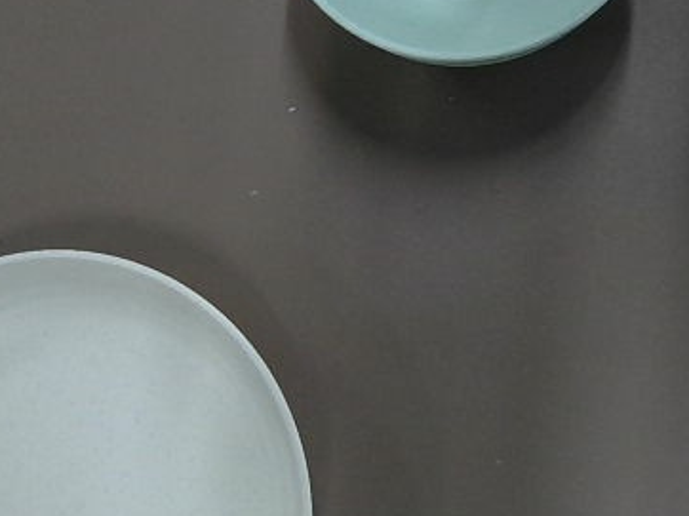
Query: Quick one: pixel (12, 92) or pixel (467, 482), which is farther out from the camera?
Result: Pixel (12, 92) is the farther one.
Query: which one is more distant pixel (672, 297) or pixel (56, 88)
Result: It's pixel (56, 88).
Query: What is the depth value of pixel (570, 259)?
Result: 32.6 centimeters or so.
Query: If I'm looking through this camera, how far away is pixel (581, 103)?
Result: It's about 33.0 centimeters away.
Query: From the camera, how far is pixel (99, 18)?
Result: I'd estimate 37.3 centimeters.
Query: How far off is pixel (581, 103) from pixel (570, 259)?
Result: 6.0 centimeters or so.
